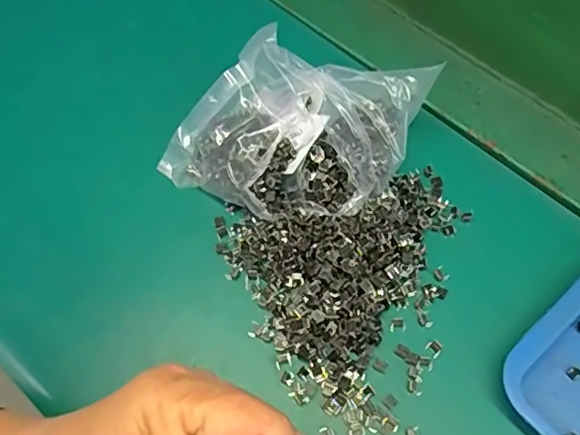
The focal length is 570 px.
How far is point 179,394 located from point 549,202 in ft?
0.902

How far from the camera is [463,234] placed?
0.353 metres

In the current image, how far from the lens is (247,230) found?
1.166ft

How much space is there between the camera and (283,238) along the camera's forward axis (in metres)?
0.345

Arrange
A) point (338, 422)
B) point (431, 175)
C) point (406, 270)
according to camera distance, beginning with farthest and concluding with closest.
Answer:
point (431, 175), point (406, 270), point (338, 422)

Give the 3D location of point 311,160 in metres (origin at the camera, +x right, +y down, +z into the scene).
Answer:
(0.013, -0.035, 0.351)

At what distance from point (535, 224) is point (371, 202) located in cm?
10.9

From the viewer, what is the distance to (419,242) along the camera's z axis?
34.5 centimetres

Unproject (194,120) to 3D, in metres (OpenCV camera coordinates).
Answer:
(-0.060, -0.061, 0.364)

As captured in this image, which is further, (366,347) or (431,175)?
(431,175)

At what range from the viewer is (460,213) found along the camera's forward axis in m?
0.358

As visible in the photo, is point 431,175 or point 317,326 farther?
point 431,175

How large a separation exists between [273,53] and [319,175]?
7.6 centimetres

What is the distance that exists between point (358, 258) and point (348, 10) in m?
0.223

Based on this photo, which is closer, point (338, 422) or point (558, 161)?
point (338, 422)

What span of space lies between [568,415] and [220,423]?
207 mm

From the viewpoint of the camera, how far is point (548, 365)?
309 millimetres

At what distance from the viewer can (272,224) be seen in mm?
348

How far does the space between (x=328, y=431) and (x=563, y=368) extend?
0.135 m

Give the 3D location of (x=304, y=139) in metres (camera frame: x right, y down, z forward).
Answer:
(0.009, -0.049, 0.364)

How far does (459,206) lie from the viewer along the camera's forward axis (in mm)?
361

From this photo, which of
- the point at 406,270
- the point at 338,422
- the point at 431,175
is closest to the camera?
the point at 338,422

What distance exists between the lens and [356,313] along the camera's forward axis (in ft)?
1.051
